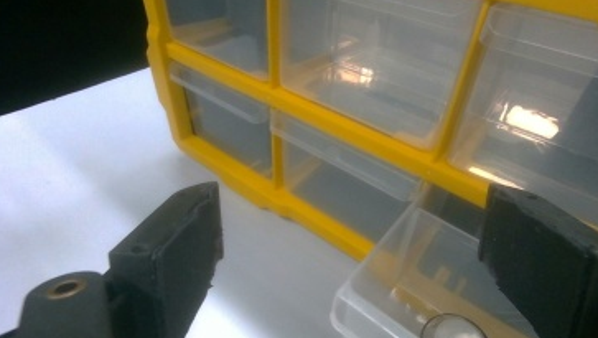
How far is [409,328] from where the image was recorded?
0.241 m

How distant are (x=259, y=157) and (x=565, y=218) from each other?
0.254m

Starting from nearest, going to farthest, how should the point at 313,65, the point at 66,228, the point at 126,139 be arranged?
the point at 313,65, the point at 66,228, the point at 126,139

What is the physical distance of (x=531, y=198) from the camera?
8.6cm

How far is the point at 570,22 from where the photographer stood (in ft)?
0.406

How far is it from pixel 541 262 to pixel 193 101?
31.5cm

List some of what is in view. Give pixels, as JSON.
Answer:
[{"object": "drawer", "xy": [387, 291]}]

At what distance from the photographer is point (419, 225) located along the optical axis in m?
0.201

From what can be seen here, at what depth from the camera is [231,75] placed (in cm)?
27.2

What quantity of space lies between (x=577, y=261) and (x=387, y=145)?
0.145 metres

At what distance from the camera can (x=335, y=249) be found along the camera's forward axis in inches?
11.52

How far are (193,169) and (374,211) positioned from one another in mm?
199

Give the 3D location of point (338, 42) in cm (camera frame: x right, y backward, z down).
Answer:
(2.3, -20.5, -7.2)

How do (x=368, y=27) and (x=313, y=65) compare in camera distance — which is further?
(x=313, y=65)

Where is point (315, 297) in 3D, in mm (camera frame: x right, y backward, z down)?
(12, -260, 94)

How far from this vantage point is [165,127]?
419 mm

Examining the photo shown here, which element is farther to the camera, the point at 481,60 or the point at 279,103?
the point at 279,103

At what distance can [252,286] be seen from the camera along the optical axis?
0.267 meters
